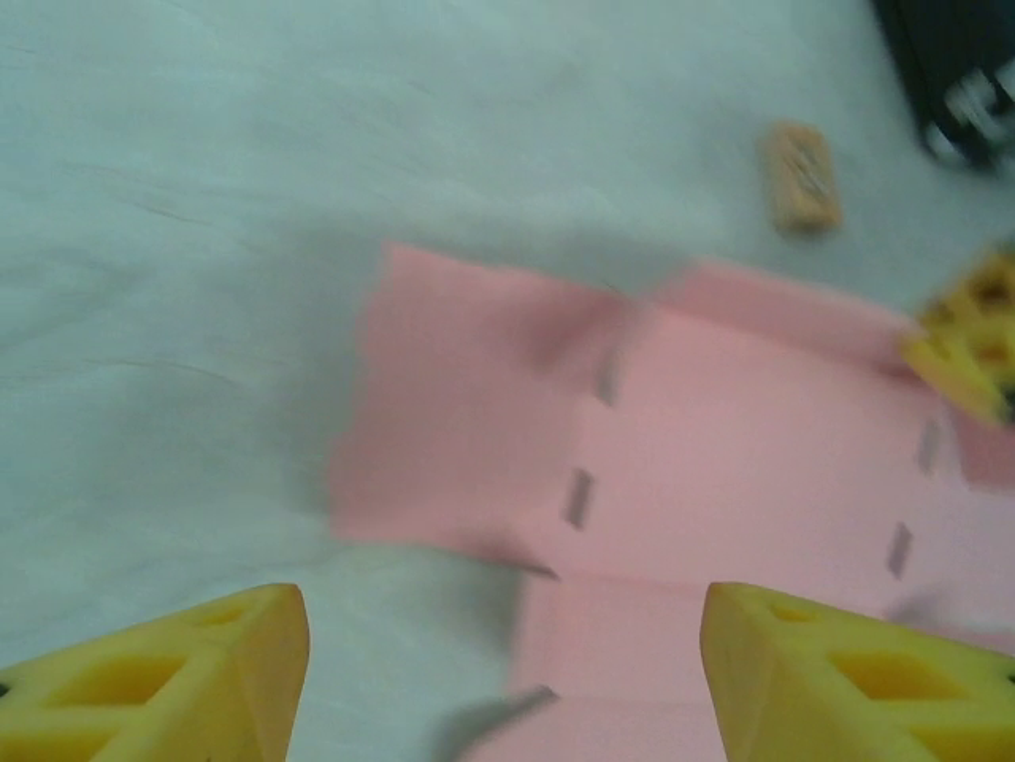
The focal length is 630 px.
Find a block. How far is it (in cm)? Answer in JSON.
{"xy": [804, 178], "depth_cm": 31.9}
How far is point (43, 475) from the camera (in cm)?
19.9
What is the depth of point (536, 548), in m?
0.233
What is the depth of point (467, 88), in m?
0.299
